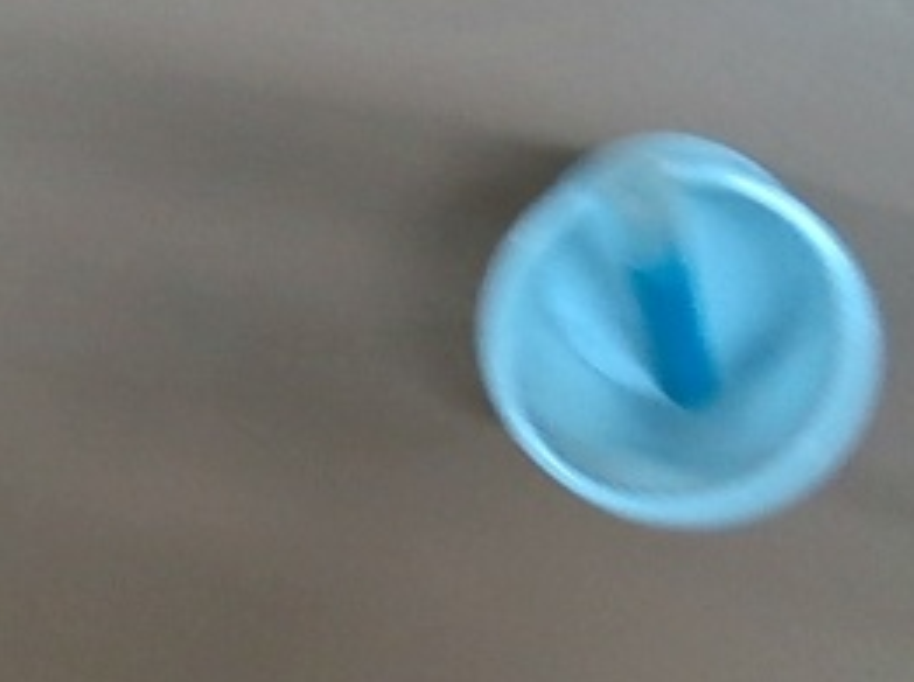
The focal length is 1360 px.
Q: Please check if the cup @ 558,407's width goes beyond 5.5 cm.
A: Yep.
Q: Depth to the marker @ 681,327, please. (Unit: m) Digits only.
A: 0.373
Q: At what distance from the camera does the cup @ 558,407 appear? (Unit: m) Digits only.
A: 0.375
